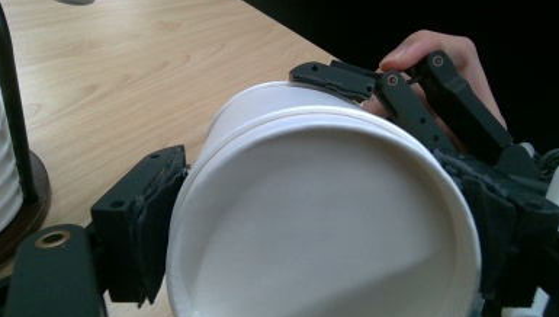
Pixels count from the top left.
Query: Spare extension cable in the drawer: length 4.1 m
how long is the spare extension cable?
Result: 4.1 m
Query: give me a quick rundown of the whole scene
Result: A round white object with a raised rim fills the middle of the view, held between black gripper fingers. A person's hand is at the upper right, against a dark background. Behind is a light wood-grain table, with part of a white ribbed object and a dark rod on a round base at the left edge.
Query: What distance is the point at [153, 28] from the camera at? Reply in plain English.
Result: Approximately 38.9 cm.
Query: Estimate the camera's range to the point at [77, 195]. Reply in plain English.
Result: It's about 20.9 cm away.
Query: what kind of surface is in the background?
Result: It's a light wood-grain tabletop.
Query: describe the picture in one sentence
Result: A black gripper holds a round white container above a light wood-grain table, with a person's hand close by.
